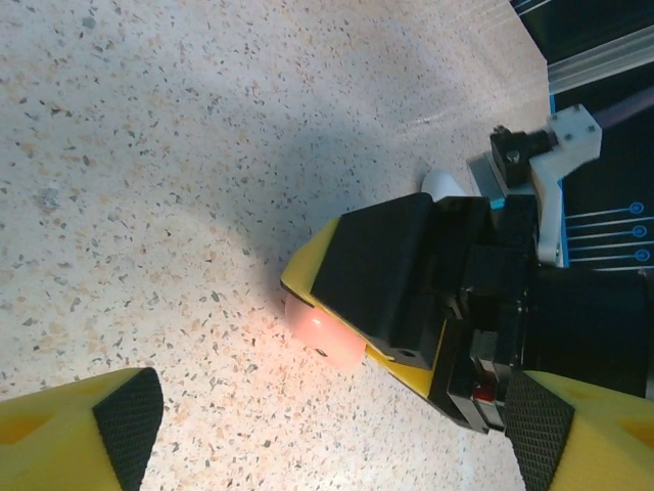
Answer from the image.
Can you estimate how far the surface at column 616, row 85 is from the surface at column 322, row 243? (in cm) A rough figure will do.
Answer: Roughly 73 centimetres.
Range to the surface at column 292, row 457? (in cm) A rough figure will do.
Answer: I'd say 19 centimetres.
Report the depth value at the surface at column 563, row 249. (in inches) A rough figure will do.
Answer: Looks like 25 inches.
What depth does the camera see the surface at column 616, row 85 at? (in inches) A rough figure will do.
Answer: It's roughly 25 inches from the lens.
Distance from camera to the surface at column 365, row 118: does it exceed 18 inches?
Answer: no
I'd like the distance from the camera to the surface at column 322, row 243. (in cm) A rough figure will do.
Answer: Approximately 17 centimetres.
